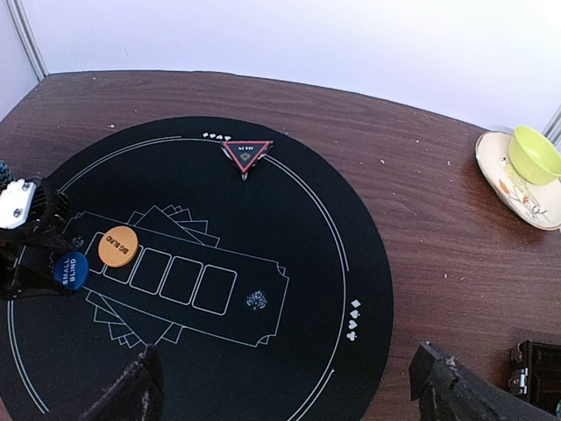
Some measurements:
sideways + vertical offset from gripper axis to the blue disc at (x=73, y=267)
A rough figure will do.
24 cm to the left, then 8 cm down
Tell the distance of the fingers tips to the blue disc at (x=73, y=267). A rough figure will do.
approx. 29 cm
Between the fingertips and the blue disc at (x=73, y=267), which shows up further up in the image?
the blue disc at (x=73, y=267)
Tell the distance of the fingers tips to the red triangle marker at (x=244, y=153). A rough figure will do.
approx. 30 cm
